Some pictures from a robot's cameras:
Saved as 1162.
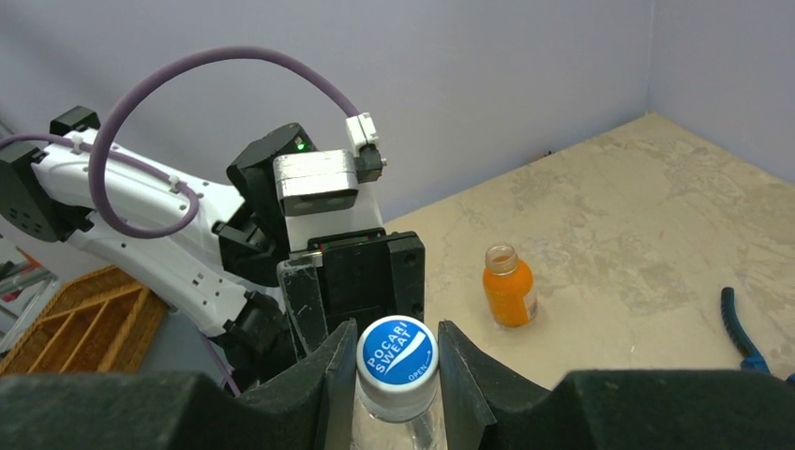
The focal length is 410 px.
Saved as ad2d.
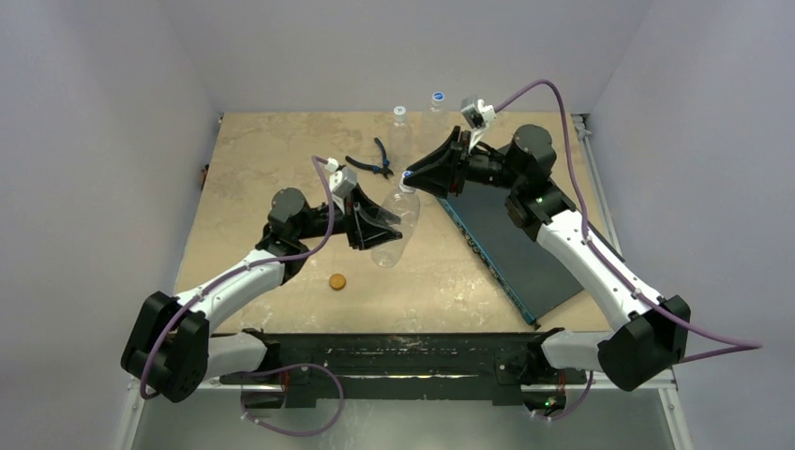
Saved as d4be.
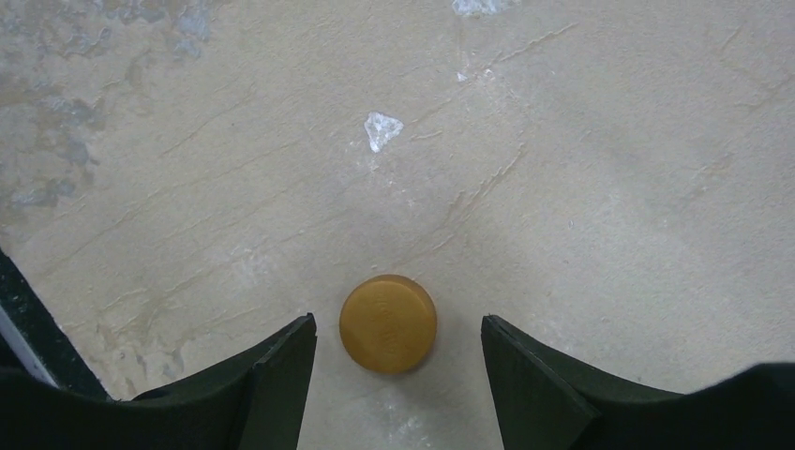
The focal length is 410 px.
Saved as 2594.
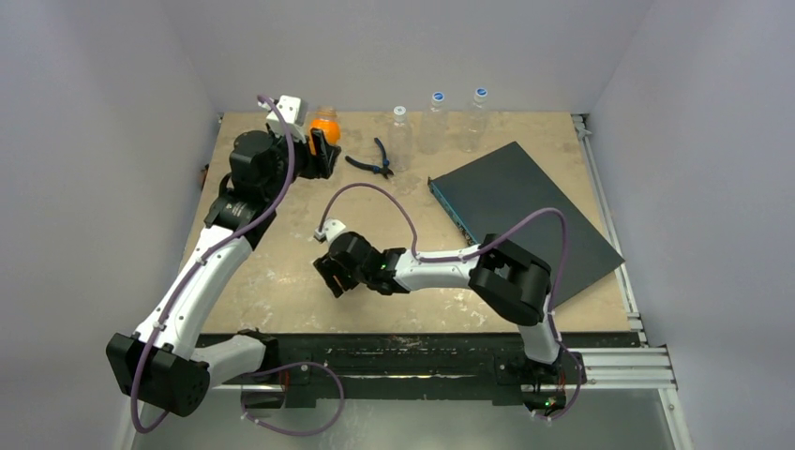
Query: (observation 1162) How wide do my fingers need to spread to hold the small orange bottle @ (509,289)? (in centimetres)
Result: 6.0 centimeters
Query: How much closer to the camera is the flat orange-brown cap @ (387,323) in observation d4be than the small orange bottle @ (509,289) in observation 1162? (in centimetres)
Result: 33.6 centimeters
